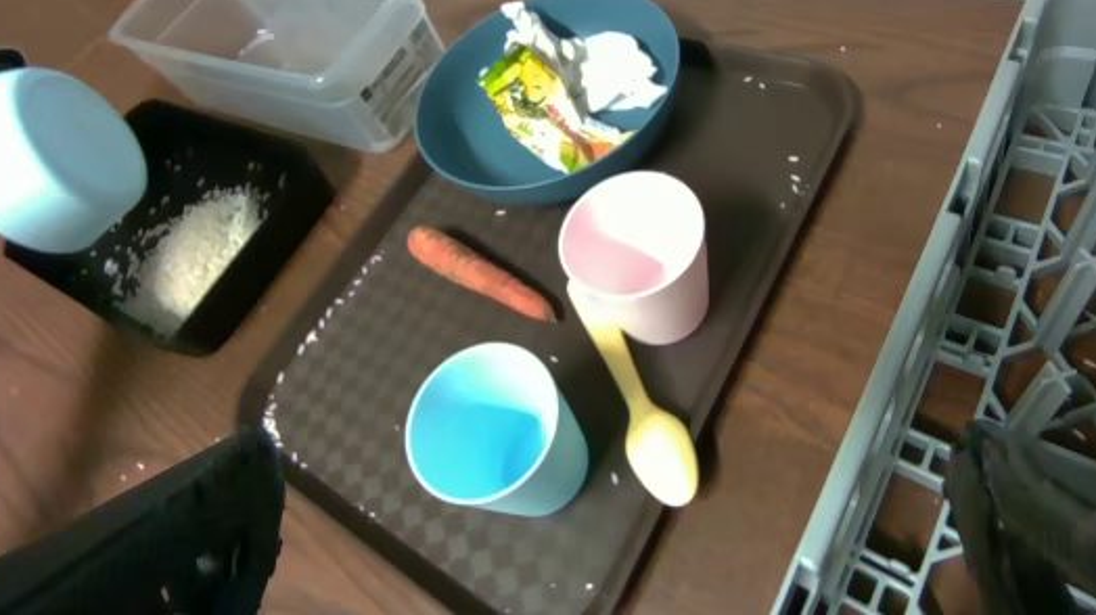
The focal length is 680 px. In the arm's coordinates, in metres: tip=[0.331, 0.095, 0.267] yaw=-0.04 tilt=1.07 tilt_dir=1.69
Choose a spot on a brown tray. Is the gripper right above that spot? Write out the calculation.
Brown tray: at (764, 114)
Going straight down, the gripper lands: below the image
Offset right in the image ≈ 0.037 m
Offset up in the image ≈ 0.320 m
Image right, in the arm's axes = (cos(yaw), sin(yaw)) = (cos(-0.04), sin(-0.04)) = (0.999, -0.040)
Image up, in the arm's axes = (-sin(yaw), cos(yaw)) = (0.040, 0.999)
Move = offset right · image right + offset up · image up = 0.037 · (0.999, -0.040) + 0.320 · (0.040, 0.999) = (0.050, 0.318) m
Target = tip + move = (0.331, 0.095) + (0.050, 0.318) = (0.381, 0.413) m
Distance to move = √(0.050² + 0.318²) = 0.322 m
Lined up (within 0.02 m)? 0.322 ≥ 0.02, so no
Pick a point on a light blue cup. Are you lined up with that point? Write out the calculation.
Light blue cup: at (494, 440)
Going straight down, the gripper lands: below the image
Offset right in the image ≈ -0.131 m
Offset up in the image ≈ 0.094 m
Image right, in the arm's axes = (cos(yaw), sin(yaw)) = (cos(-0.04), sin(-0.04)) = (0.999, -0.040)
Image up, in the arm's axes = (-sin(yaw), cos(yaw)) = (0.040, 0.999)
Move = offset right · image right + offset up · image up = -0.131 · (0.999, -0.040) + 0.094 · (0.040, 0.999) = (-0.127, 0.099) m
Target = tip + move = (0.331, 0.095) + (-0.127, 0.099) = (0.204, 0.194) m
Distance to move = √((-0.127)² + 0.099²) = 0.161 m
Lined up (within 0.02 m)? 0.161 ≥ 0.02, so no
